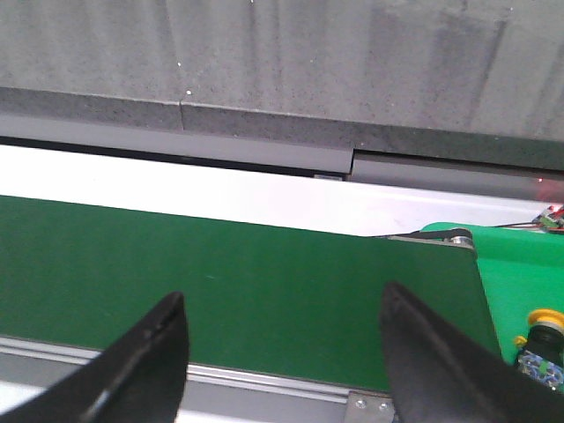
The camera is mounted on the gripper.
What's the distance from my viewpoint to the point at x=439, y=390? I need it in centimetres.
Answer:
About 7.9 centimetres
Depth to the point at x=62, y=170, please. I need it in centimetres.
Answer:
About 57.6 centimetres
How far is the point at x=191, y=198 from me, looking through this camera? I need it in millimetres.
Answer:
About 542 millimetres
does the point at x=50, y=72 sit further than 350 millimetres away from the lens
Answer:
Yep
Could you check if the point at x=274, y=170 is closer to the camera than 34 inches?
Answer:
Yep
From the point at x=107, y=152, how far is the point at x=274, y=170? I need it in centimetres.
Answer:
About 23.3 centimetres
